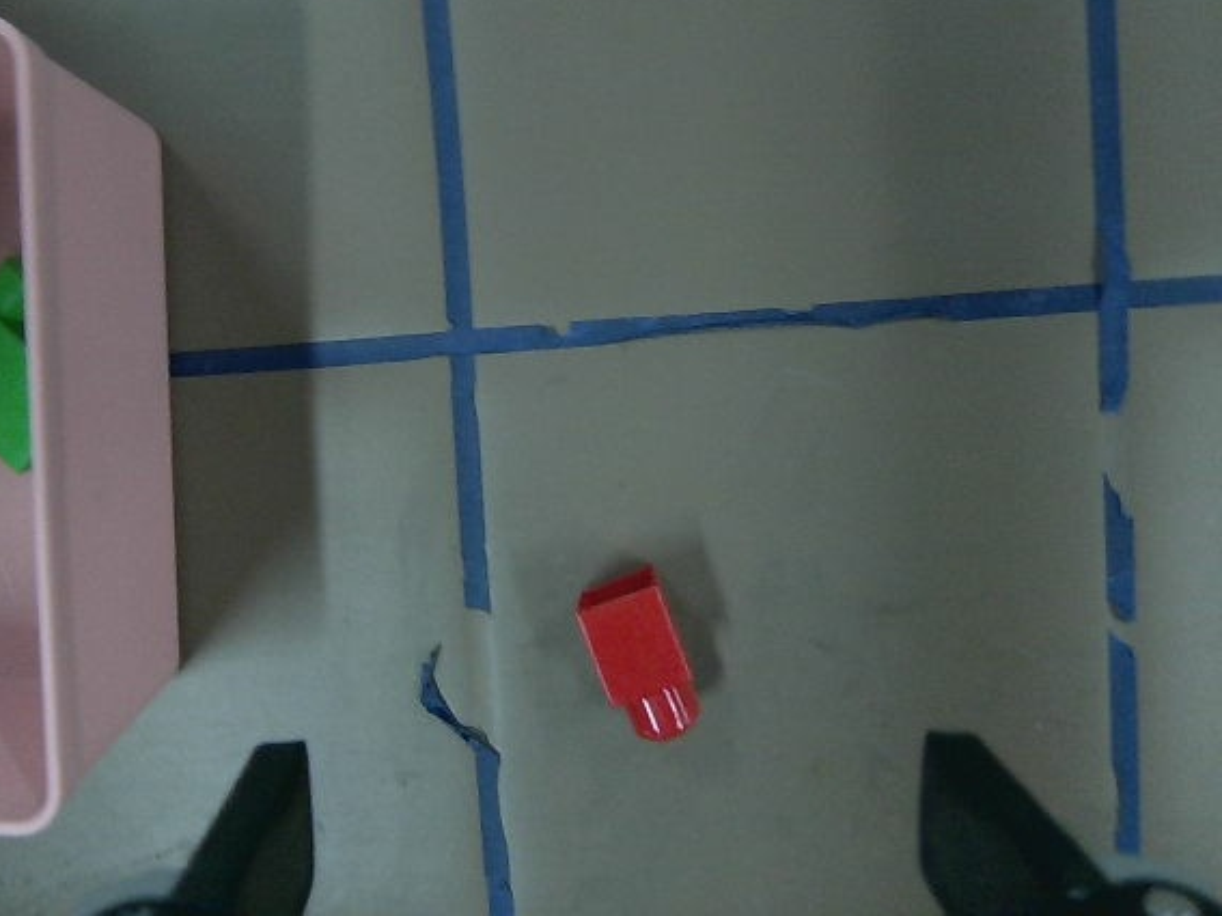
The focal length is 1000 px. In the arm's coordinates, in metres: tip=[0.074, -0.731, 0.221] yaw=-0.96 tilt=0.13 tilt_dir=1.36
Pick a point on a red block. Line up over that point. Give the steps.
Red block: pixel (626, 619)
Where the gripper would land: (622, 540)
Error right in the image ≈ 0.001 m
Error up in the image ≈ -0.024 m
Image right, in the arm's axes = (cos(yaw), sin(yaw)) = (cos(-0.96), sin(-0.96)) = (0.574, -0.819)
Image up, in the arm's axes = (-sin(yaw), cos(yaw)) = (0.819, 0.574)
Move = error right × image right + error up × image up = 0.001 × (0.574, -0.819) + (-0.024) × (0.819, 0.574) = (-0.019, -0.015) m
Goal = tip + move = (0.074, -0.731) + (-0.019, -0.015) = (0.055, -0.746) m
Length of the move = √((-0.019)² + (-0.015)²) = 0.024 m
Lined up to begin with (within 0.02 m)? 0.024 ≥ 0.02, so no
